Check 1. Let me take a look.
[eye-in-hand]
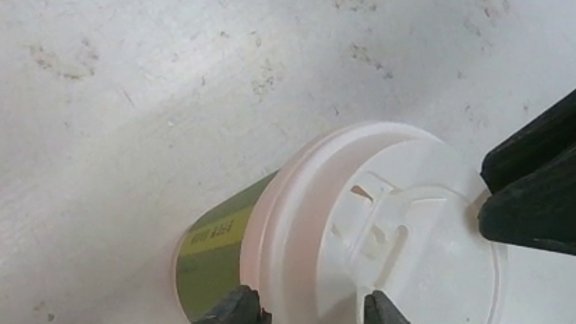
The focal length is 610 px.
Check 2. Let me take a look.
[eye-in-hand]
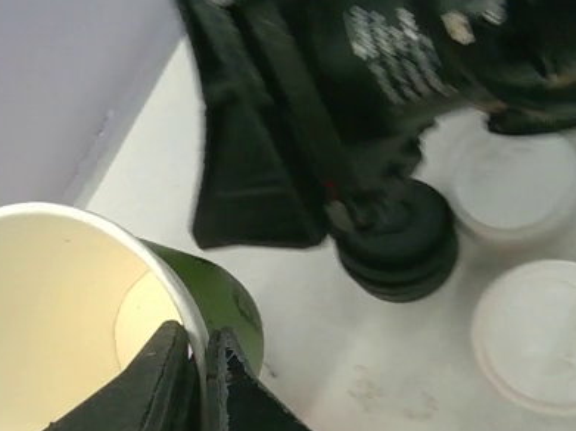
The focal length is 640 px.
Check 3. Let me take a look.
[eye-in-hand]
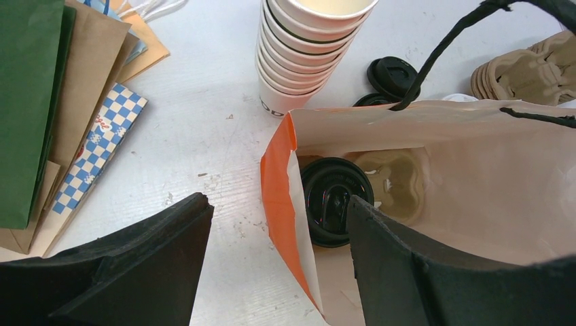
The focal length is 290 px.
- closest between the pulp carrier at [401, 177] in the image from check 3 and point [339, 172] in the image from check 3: point [339, 172] in the image from check 3
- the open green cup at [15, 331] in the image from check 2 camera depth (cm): 18.1
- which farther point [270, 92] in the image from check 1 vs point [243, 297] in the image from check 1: point [270, 92] in the image from check 1
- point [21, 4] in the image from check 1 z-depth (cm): 25.2
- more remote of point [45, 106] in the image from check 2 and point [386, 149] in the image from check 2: point [45, 106] in the image from check 2
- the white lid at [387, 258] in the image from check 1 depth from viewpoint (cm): 16.0
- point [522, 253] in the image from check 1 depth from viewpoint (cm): 36.9
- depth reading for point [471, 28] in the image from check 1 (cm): 37.9
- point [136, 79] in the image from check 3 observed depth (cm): 41.5
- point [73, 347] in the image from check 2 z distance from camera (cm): 20.3
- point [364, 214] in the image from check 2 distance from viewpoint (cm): 20.9
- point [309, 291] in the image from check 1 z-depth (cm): 14.8
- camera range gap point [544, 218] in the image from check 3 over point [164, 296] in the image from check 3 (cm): 14.5
